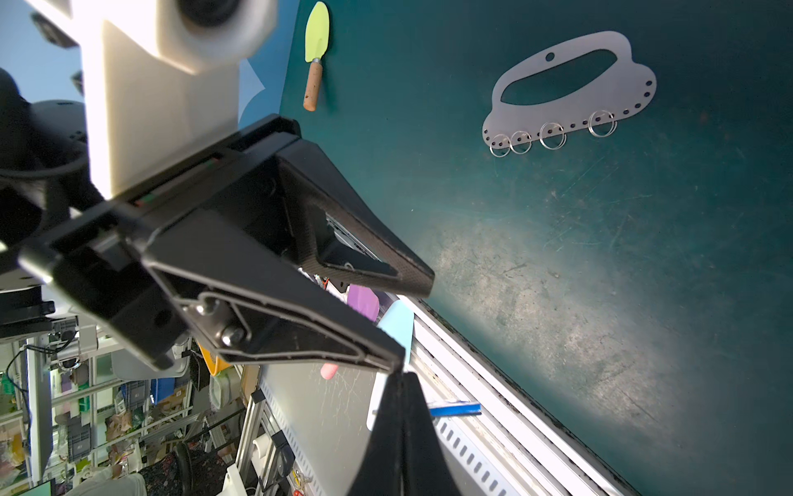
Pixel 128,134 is 12.1 in above the table.
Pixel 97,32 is 12.4 in above the table.
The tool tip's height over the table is 9.9 in.
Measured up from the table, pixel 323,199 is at 10.0 in.
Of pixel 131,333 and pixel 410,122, pixel 131,333 is higher.
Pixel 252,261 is 11.1 in above the table.
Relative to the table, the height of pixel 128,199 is 12.1 in.
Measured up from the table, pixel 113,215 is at 12.2 in.
